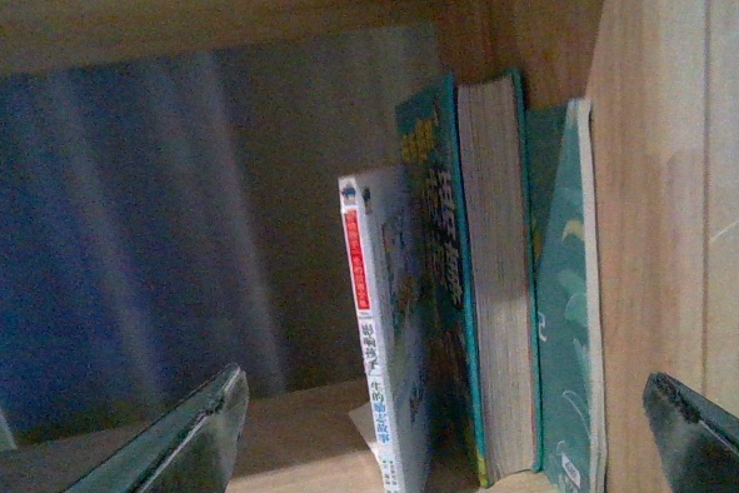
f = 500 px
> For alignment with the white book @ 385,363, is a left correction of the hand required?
yes
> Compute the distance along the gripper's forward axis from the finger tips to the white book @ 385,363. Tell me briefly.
That'd be 11.3 centimeters.
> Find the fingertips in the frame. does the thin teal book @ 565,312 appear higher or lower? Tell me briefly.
In the frame, the thin teal book @ 565,312 appears higher than the fingertips.
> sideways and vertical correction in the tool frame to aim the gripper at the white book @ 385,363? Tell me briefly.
Move the gripper 1.5 centimeters left and 8.7 centimeters down.
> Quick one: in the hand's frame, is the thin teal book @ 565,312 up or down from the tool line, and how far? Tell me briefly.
Move the gripper 7.3 centimeters down.
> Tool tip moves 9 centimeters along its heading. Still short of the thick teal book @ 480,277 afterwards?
yes
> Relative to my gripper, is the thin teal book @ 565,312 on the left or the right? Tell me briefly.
Right, as far as I can tell.
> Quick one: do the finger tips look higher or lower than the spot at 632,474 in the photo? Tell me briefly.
The finger tips are higher in the photo.
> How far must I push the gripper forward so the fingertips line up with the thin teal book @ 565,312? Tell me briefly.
Roughly 13.7 centimeters ahead of the tips.
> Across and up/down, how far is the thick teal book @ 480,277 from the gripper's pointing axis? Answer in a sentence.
It's 3.9 centimeters right and 7.2 centimeters down in the gripper's frame.
